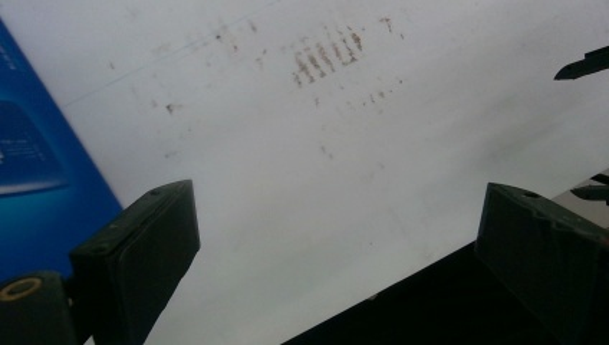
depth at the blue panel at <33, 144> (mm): 213
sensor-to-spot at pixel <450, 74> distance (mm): 304
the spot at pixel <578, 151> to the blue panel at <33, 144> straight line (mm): 497
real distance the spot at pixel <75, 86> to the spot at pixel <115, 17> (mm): 68
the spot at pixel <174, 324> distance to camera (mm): 305
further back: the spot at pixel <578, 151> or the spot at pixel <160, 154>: spot at pixel <578, 151>
